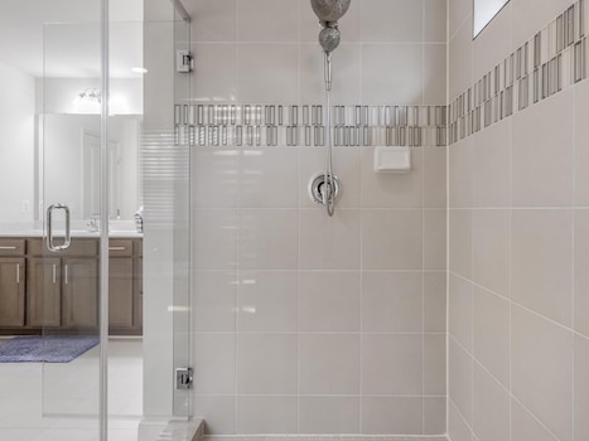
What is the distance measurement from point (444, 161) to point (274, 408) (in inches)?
57.1

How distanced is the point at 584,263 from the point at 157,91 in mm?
1794

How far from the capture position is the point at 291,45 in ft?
6.70

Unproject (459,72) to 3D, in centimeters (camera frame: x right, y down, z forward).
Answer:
(75, -67, 187)

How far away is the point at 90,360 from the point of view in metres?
1.50

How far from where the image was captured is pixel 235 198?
2089 mm

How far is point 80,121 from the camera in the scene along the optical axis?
146 centimetres

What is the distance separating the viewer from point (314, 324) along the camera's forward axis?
6.84 ft

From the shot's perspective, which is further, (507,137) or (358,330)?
(358,330)

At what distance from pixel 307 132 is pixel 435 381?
1.35 metres

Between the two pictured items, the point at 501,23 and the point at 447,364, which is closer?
the point at 501,23

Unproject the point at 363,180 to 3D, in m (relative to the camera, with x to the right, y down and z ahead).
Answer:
(0.34, -0.19, 2.06)

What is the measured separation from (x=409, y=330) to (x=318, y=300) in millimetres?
464

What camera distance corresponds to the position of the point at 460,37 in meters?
1.84

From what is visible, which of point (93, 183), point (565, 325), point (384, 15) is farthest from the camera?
point (384, 15)

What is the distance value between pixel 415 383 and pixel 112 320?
1390 mm

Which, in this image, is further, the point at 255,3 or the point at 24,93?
the point at 255,3

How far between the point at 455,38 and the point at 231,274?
152 centimetres

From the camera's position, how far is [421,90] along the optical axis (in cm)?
204

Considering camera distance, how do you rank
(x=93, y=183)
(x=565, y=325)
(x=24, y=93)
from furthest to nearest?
(x=93, y=183) → (x=24, y=93) → (x=565, y=325)

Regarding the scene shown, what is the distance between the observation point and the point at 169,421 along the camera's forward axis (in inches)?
80.8

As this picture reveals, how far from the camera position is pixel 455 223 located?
1937mm

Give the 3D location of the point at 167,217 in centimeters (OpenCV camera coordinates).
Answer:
(-57, -2, 197)
